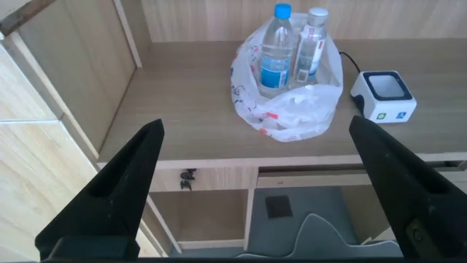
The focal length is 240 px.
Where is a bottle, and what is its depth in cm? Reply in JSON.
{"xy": [278, 40], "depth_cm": 44.9}
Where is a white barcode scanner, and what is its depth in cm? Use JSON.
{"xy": [384, 101], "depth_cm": 50.5}
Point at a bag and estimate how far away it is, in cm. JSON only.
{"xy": [290, 117], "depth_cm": 43.7}
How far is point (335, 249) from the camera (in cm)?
102.1
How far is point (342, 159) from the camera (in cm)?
48.2
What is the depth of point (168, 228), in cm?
78.4
